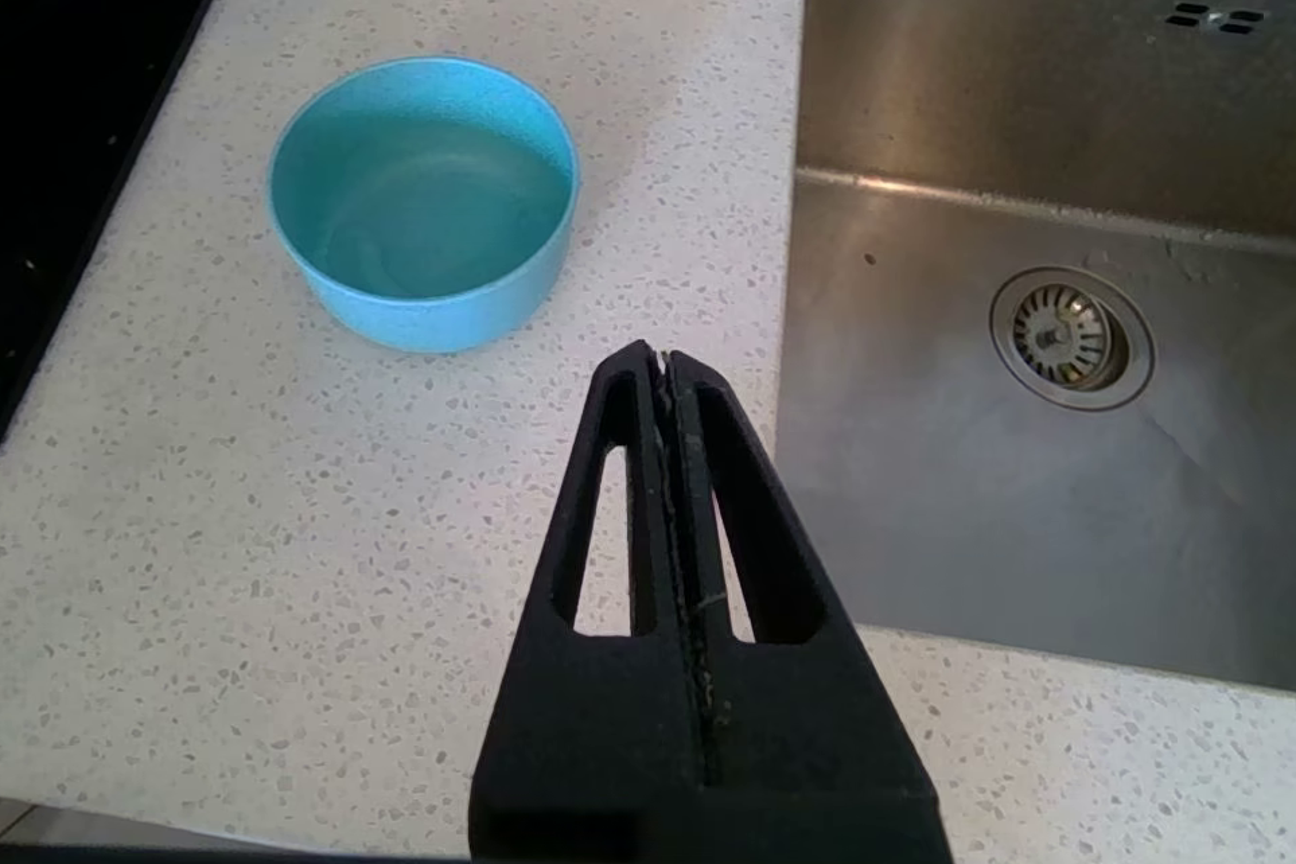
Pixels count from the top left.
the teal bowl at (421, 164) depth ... 385 millimetres.
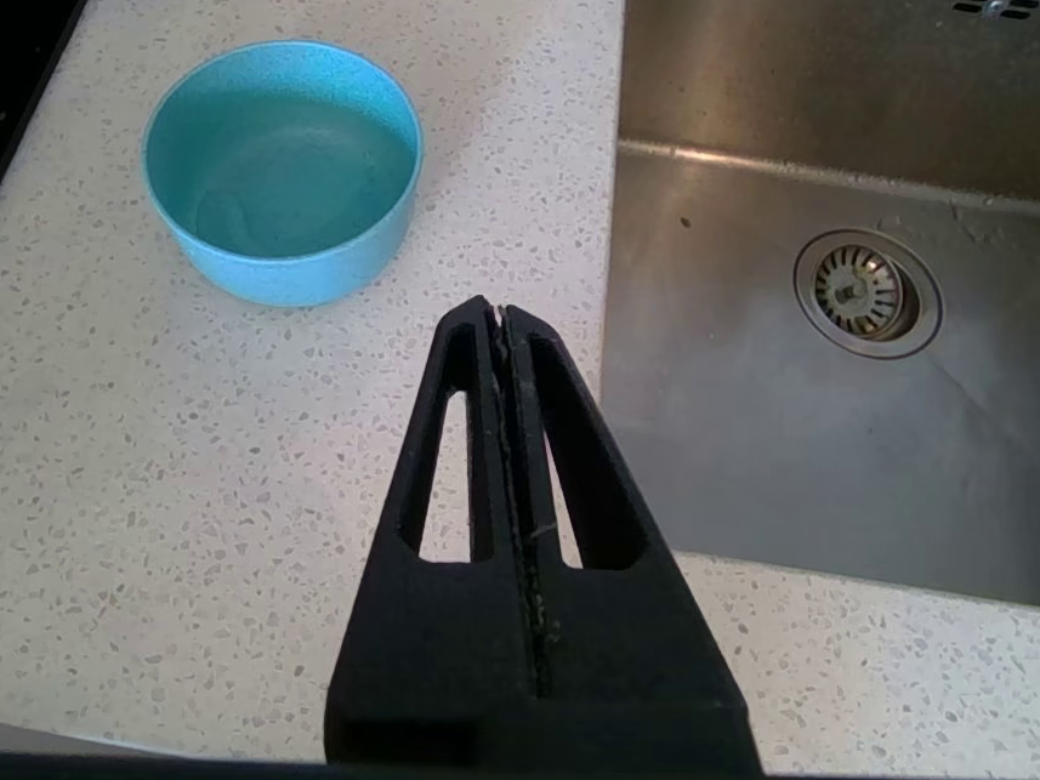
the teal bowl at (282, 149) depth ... 384 millimetres.
